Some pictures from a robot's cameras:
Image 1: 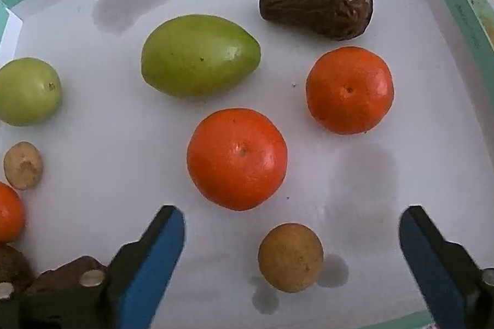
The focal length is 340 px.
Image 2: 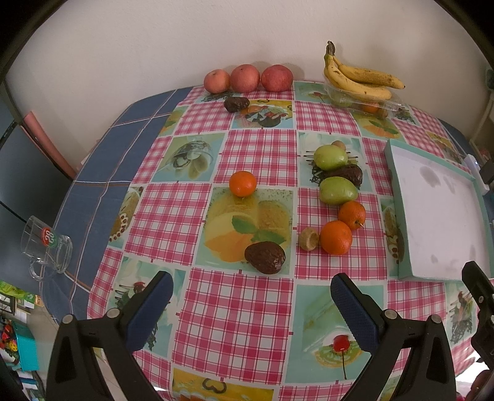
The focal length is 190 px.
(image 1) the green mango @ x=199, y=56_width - 36 millimeters.
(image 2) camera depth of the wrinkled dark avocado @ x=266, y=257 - 190 millimeters.
